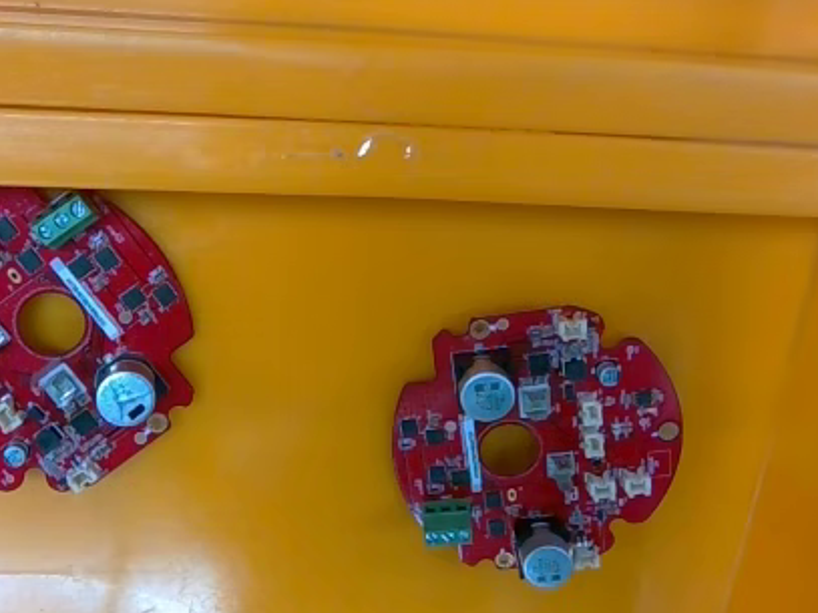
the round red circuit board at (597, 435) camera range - 24.4 centimetres
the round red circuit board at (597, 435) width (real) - 9.0 centimetres
